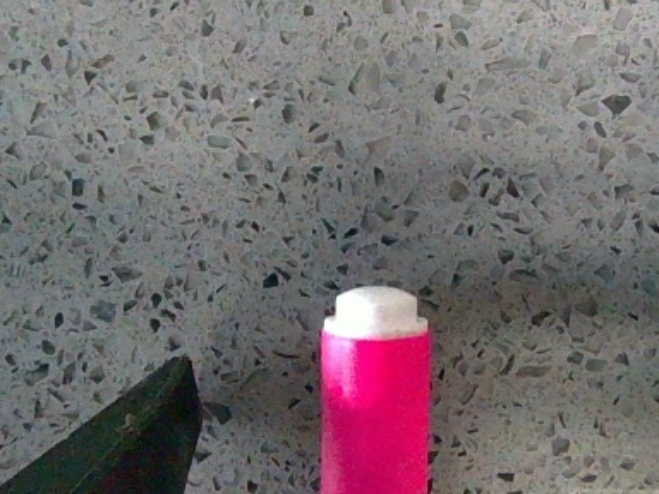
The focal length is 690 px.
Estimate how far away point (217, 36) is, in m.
0.106
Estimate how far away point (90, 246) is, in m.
0.107
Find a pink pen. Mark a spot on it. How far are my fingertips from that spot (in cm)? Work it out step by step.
Where the fingertips would meet: at (466, 381), depth ≈ 10.0 cm
Pink pen: at (374, 343), depth ≈ 9.3 cm
Forward = object depth − fingertip depth = 9.3 − 10.0 = -0.7 cm
Right of the fingertips ≈ -1.3 cm
Down from the fingertips ≈ -0.7 cm
Distance = √(forward² + right² + down²) = √((-0.7)² + (-1.3)² + (-0.7)²) = 1.6 cm
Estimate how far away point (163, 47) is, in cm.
10.7
